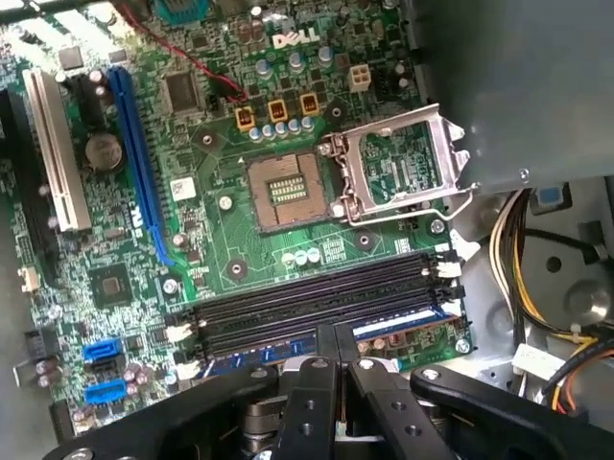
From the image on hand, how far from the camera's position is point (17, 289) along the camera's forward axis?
209mm

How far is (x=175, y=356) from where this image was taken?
0.20 m

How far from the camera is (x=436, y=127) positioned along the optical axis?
0.644ft

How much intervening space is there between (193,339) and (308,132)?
0.13 m

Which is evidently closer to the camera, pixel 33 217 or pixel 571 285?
pixel 33 217

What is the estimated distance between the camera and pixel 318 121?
217mm

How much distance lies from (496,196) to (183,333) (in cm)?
19.7

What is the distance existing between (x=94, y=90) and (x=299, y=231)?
0.451 ft

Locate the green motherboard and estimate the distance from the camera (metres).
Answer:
[230,219], 0.216 metres

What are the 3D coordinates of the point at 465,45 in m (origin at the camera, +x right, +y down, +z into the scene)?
(0.074, -0.089, 0.176)

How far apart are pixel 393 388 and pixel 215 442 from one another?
0.05 metres

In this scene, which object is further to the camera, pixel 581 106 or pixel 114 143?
pixel 114 143

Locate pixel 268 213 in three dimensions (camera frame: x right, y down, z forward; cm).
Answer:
(-2.2, -1.2, 21.5)

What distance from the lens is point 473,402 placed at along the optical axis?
9.5 cm

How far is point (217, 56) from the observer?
0.21 m

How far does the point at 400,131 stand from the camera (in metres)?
0.22

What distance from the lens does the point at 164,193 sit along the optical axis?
215 millimetres

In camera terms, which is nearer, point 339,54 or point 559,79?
point 559,79

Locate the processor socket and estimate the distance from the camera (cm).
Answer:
[288, 191], 21.7 cm
